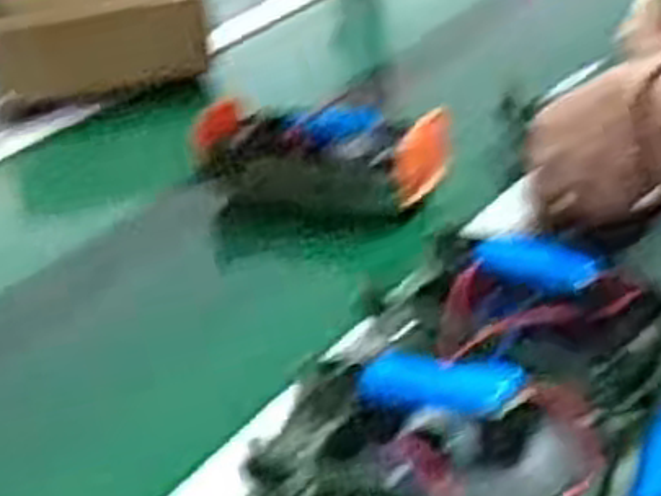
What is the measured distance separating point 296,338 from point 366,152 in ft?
0.46

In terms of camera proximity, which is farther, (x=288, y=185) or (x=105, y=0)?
(x=105, y=0)

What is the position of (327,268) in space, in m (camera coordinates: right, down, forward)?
(-0.002, 0.014, 0.817)

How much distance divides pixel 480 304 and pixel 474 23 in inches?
32.16

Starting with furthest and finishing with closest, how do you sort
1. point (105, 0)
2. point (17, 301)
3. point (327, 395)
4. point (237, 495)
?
point (105, 0)
point (17, 301)
point (327, 395)
point (237, 495)

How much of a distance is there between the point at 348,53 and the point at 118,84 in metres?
0.34

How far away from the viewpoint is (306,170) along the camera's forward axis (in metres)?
0.81

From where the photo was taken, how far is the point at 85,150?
3.363 feet

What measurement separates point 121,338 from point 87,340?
0.077 feet

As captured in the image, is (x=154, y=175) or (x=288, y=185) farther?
(x=154, y=175)

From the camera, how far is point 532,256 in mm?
627

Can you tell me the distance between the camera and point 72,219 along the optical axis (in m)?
1.02

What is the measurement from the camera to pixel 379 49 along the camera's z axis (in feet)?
4.28

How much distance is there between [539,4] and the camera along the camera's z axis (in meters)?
2.22

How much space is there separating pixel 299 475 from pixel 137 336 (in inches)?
13.86

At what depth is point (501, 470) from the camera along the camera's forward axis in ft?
1.63

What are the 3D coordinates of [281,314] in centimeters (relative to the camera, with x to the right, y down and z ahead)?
(-3.5, 4.7, 82.3)

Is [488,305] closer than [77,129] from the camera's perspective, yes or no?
Yes

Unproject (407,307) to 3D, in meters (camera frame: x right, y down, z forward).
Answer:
(0.040, 0.031, 0.603)

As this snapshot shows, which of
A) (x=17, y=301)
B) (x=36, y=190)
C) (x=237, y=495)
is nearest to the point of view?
(x=237, y=495)

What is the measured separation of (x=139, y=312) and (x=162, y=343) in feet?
0.09

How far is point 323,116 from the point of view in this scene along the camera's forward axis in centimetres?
81.3

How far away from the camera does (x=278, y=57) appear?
1265 millimetres
